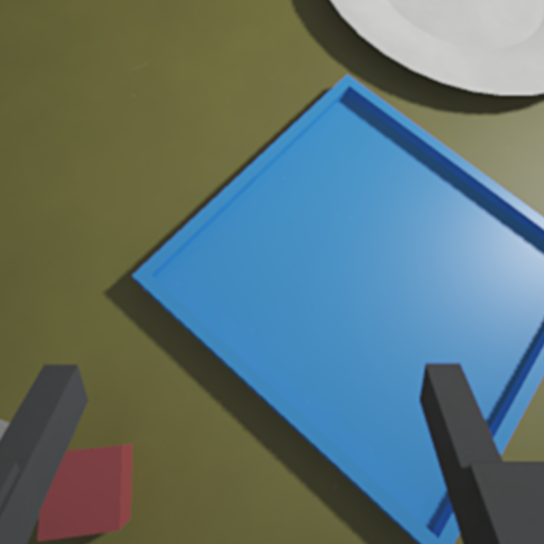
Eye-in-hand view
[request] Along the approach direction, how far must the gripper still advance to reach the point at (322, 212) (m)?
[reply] About 0.166 metres
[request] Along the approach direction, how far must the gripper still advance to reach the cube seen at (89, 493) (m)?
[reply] About 0.024 metres
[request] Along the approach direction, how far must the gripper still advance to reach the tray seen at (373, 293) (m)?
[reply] About 0.129 metres
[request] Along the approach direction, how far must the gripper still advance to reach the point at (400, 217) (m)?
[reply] About 0.170 metres
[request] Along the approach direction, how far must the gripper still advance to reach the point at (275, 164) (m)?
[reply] About 0.189 metres
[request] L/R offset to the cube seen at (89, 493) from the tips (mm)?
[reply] Left: 69 millimetres
